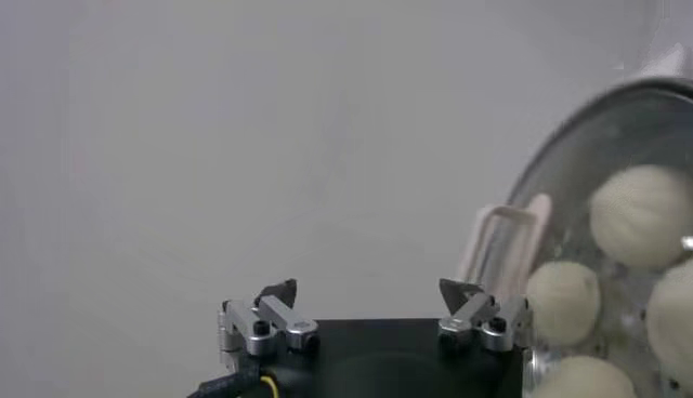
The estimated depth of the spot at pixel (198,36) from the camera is twenty-five inches.
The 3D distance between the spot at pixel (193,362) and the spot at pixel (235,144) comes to fifteen inches.
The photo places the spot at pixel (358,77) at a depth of twenty-four inches.
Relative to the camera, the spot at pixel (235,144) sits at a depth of twenty-four inches.
